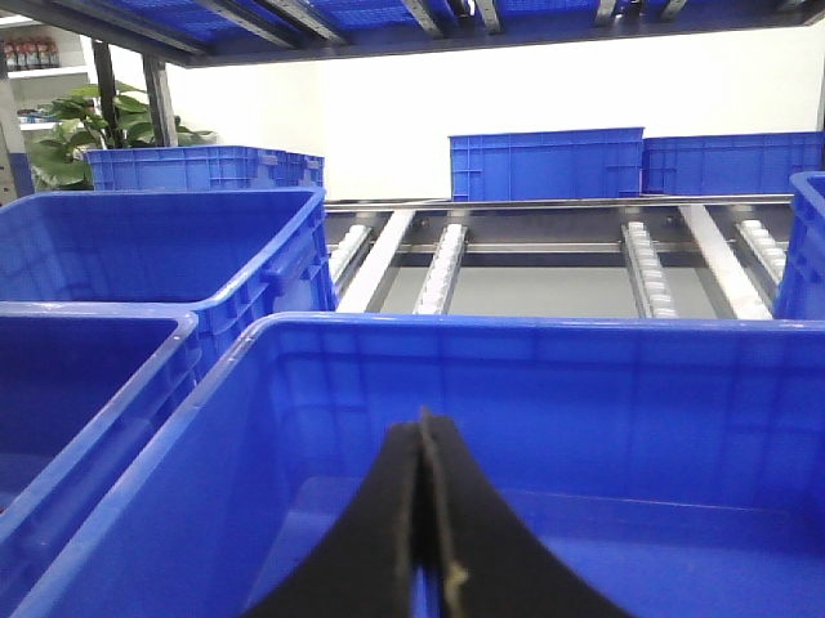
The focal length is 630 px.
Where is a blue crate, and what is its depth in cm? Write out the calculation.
Pixel: (569, 164)
Opposite edges: (451, 168), (639, 162)
Apparent size = √((639 - 451)² + (168 - 162)²) = 188 px
Physical size ≈ 42.0 cm
Distance = focal length × physical size / apparent size = 630 × 42.0 / 188 = 140.7 cm
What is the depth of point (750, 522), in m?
0.478
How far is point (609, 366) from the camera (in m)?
0.453
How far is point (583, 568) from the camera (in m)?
0.455
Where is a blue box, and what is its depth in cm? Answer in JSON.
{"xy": [187, 168], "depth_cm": 159.4}
